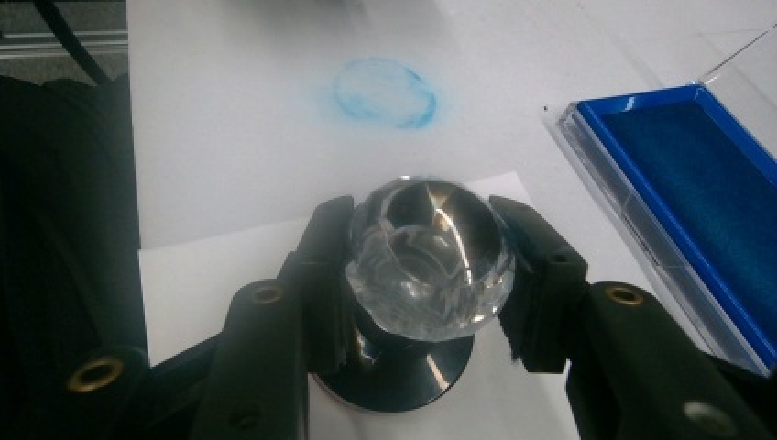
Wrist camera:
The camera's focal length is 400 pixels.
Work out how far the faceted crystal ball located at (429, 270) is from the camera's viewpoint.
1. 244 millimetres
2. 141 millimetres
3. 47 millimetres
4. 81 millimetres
4. 81 millimetres
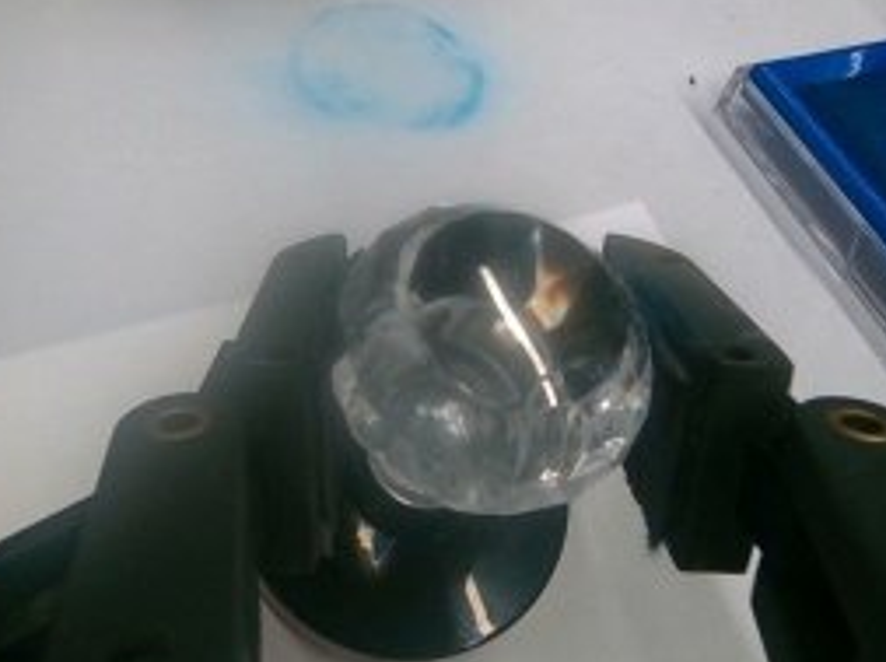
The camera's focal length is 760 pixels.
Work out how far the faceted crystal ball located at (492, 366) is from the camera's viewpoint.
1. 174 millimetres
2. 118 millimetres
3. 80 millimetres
3. 80 millimetres
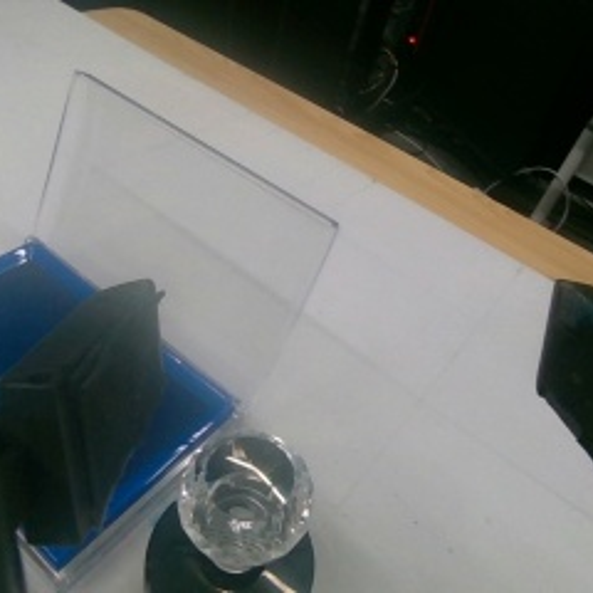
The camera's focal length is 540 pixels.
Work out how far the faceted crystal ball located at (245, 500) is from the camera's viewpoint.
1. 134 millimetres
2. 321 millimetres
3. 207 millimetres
1. 134 millimetres
